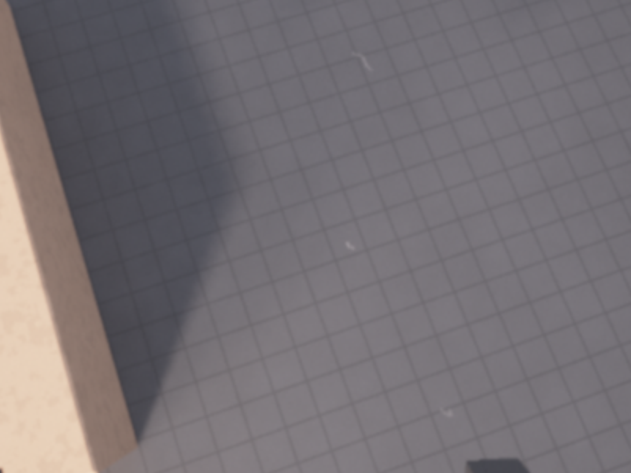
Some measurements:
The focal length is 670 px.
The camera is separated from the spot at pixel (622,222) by 25 centimeters.
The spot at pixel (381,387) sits 23 centimeters from the camera.
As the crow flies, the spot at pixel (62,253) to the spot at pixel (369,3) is 15 centimeters.
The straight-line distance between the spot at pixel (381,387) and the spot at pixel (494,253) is 6 centimeters.
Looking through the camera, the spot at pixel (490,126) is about 25 centimeters away.
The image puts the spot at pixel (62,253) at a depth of 19 centimeters.
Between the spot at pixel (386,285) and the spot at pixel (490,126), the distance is 7 centimeters.
